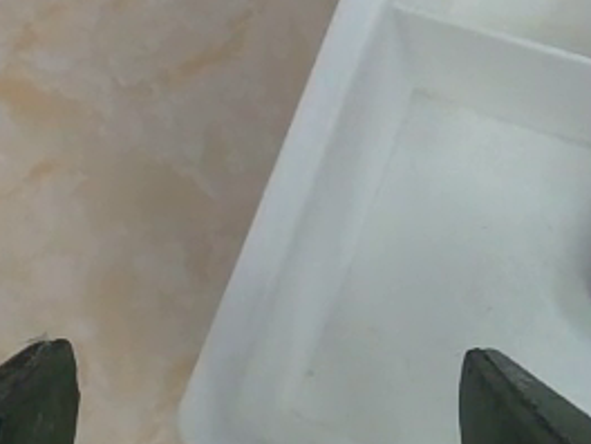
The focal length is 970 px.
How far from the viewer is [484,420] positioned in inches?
5.18

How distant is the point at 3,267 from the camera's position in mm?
490

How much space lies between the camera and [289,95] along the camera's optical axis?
477 millimetres

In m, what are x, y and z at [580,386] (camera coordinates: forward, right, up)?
(0.229, 0.067, -0.039)

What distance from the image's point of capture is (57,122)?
499mm

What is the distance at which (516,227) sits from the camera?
0.236 metres

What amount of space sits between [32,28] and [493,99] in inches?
13.63

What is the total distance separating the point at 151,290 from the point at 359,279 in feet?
0.812

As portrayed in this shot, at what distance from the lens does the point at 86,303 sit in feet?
1.567

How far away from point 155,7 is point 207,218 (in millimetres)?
115

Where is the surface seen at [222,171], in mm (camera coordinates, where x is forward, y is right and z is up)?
(477, -37, 25)

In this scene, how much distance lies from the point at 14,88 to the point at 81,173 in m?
0.063

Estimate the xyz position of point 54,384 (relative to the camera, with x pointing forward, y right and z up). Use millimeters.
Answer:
(135, -34, -23)

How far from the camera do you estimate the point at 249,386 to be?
0.197m

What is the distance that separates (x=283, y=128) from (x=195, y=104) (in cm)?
4.7

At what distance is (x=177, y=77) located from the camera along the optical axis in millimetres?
491

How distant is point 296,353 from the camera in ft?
0.736
